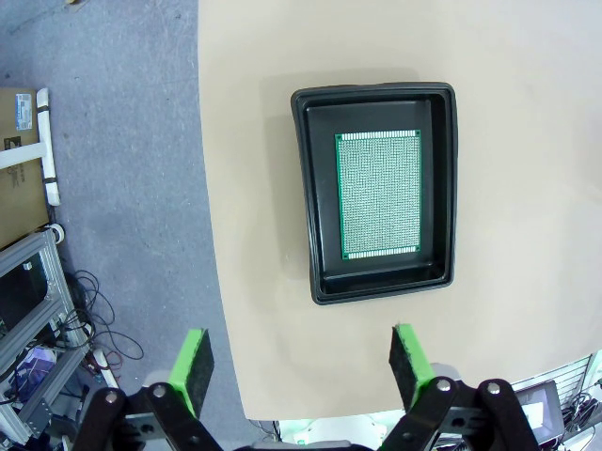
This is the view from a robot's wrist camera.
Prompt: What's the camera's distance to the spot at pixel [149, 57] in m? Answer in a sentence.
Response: Its depth is about 1.018 metres.

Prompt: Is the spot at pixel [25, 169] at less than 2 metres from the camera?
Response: yes

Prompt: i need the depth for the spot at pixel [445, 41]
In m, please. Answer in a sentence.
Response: It's about 0.260 metres away.

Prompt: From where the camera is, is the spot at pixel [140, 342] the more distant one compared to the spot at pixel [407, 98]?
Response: yes

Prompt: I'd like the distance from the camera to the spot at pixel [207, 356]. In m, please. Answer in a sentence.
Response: I'd estimate 0.133 metres.

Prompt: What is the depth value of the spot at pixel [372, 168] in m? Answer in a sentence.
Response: It's roughly 0.297 metres from the lens.

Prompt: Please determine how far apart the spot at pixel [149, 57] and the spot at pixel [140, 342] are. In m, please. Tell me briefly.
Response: Around 1.234 metres, point to point.

